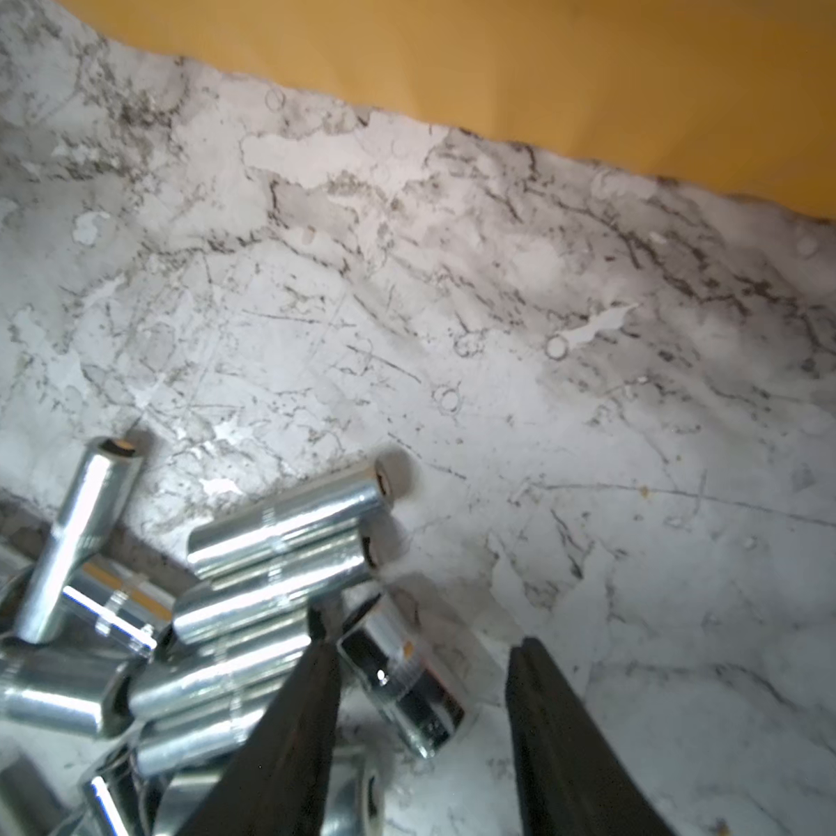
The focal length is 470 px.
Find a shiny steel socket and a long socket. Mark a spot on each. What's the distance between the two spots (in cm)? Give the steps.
Shiny steel socket: pixel (322, 506), depth ≈ 10.4 cm
Long socket: pixel (108, 468), depth ≈ 10.9 cm
Gap across the image ≈ 5.1 cm
Depth gap = 10.9 - 10.4 = 0.5 cm
Total distance = √(gap across the image² + depth gap²) = √(5.1² + 0.5²) = 5.1 cm
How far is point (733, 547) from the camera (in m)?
0.105
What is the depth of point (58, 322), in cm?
11.9
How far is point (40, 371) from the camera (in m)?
0.120
